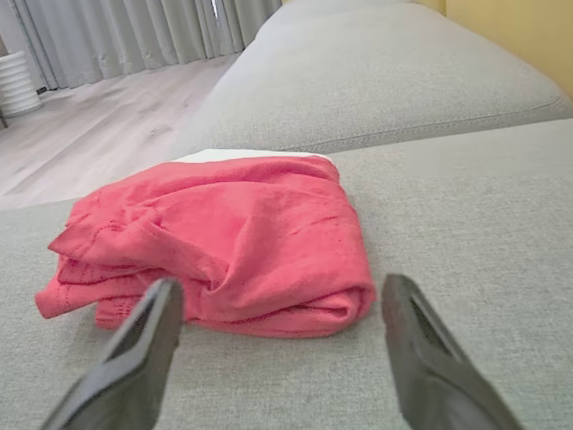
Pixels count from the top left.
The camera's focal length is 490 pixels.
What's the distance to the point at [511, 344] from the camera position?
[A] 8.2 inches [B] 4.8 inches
A
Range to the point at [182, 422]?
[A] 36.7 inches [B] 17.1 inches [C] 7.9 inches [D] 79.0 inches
C
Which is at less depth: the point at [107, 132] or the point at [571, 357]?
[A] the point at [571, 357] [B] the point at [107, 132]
A
